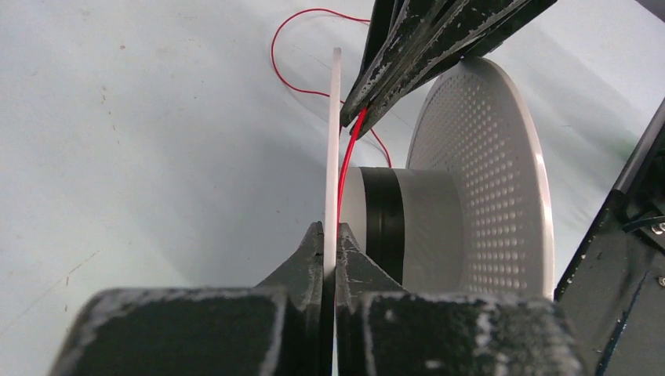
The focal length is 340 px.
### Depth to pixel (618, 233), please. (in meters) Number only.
0.347

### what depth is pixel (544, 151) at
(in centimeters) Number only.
36.8

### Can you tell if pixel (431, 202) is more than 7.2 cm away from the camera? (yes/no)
Yes.

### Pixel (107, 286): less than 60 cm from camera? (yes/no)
Yes.

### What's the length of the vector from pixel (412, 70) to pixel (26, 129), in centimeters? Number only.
32.2

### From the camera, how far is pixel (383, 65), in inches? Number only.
5.0

